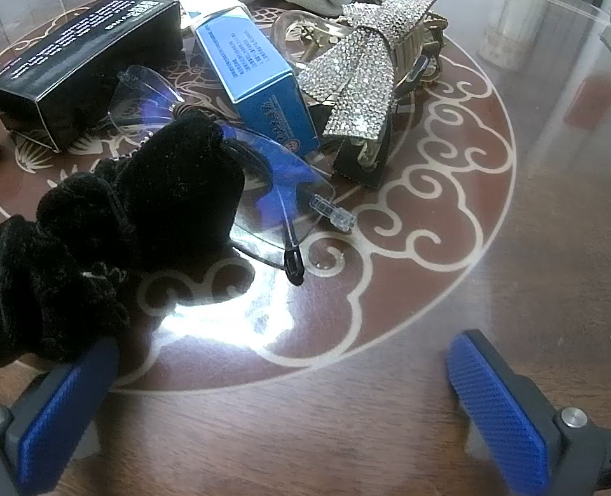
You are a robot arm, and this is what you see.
the spot at pixel 330,232 depth (from camera) (m): 0.148
straight-line distance the spot at pixel 339,254 to the spot at pixel 517,171 (m): 0.105
the spot at pixel 499,230 camera distance (m): 0.153
